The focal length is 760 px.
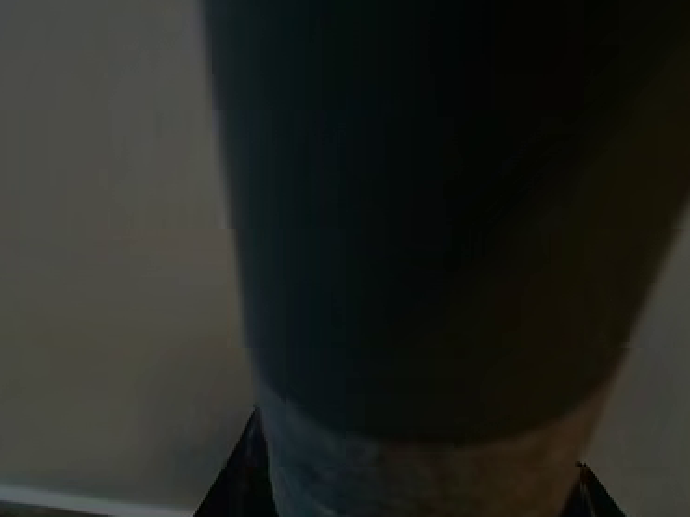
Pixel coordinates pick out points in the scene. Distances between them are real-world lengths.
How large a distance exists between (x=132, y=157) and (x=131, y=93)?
39 millimetres

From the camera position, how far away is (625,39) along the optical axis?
0.043 m

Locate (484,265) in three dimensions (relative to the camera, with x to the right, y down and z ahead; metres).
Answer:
(0.009, 0.000, 0.050)

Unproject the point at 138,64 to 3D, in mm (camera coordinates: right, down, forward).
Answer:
(-93, -88, 351)

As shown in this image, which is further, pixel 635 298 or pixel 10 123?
pixel 10 123

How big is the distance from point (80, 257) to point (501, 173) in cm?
44.1

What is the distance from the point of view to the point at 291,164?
51 mm

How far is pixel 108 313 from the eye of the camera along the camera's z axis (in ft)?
1.616

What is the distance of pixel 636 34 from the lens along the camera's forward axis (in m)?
0.043

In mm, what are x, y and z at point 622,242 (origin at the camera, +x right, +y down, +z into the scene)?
(19, -1, 51)

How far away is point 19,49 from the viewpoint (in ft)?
1.165

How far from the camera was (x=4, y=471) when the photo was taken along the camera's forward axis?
2.336 ft

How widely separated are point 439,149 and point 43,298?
0.489 m

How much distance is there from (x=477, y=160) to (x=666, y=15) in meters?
0.013

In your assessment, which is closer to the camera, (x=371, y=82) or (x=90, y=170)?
(x=371, y=82)

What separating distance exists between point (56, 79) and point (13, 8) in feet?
0.117

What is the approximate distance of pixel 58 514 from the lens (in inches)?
29.43

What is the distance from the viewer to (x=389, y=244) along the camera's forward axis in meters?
0.050

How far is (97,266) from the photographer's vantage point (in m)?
0.459

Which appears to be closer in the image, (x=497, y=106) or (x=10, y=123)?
(x=497, y=106)
